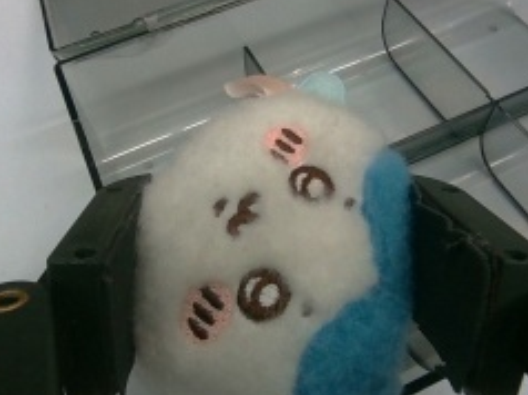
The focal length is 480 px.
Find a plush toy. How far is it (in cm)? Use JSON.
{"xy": [276, 274], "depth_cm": 7.0}
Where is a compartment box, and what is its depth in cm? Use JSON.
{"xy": [471, 96], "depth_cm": 15.9}
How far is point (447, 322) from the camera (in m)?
0.075
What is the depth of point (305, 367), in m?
0.072
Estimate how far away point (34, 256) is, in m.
0.164
